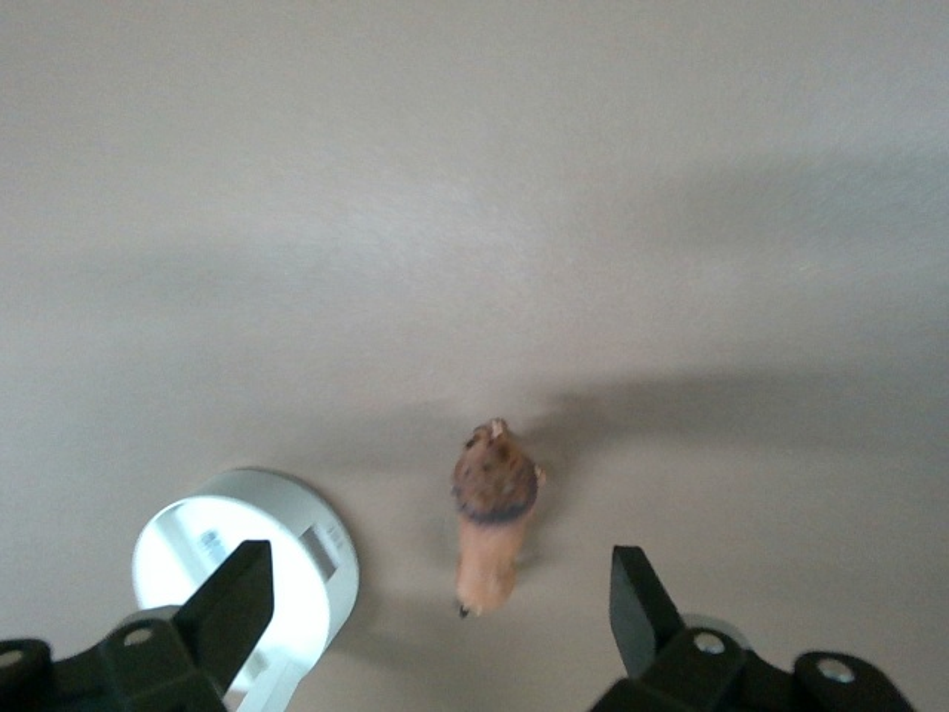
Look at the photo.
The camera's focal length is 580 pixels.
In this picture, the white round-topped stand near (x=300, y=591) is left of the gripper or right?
Left.
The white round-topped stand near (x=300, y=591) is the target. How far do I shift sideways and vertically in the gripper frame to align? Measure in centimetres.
Left 8.1 centimetres / down 6.5 centimetres.
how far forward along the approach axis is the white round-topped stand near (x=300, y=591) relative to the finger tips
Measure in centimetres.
12.1 centimetres.
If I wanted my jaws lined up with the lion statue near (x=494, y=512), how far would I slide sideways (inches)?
Right 0.6 inches.
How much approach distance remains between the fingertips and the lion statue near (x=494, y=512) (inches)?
2.2 inches.
